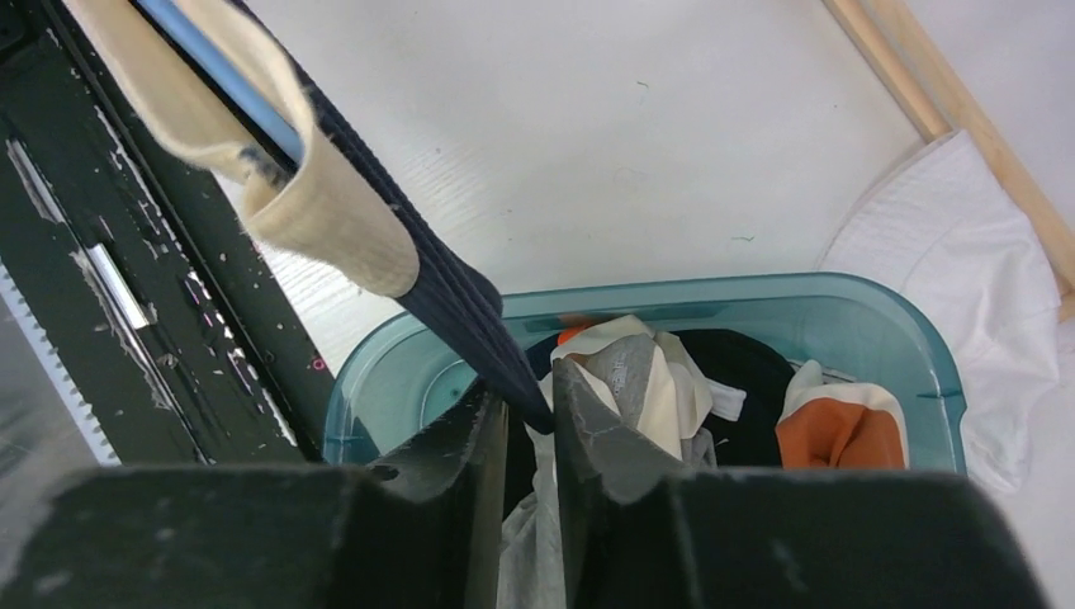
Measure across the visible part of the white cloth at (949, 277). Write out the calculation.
Actual size ≈ 16.4 cm
Edges: (881, 184), (1039, 401)
Size in the image = √((1039 - 881)² + (401 - 184)²) = 268 px
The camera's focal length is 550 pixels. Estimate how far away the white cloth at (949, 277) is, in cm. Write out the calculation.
Depth = focal length × actual size / size in the image = 550 × 16.4 / 268 = 33.7 cm
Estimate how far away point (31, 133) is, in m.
0.400
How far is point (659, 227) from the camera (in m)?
0.402
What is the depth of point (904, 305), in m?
0.312
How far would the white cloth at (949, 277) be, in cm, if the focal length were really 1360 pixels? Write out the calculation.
Depth = focal length × actual size / size in the image = 1360 × 16.4 / 268 = 83.2 cm
